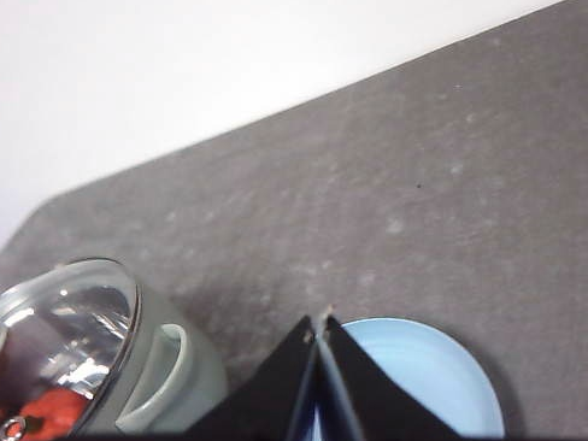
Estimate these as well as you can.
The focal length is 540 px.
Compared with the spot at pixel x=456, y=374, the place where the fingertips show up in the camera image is higher.
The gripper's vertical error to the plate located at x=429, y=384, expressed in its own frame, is 6.7 inches down.
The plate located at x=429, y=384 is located 10.7 inches from the end effector's fingertips.
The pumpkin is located 13.2 inches from the end effector's fingertips.
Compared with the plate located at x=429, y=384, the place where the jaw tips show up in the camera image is higher.
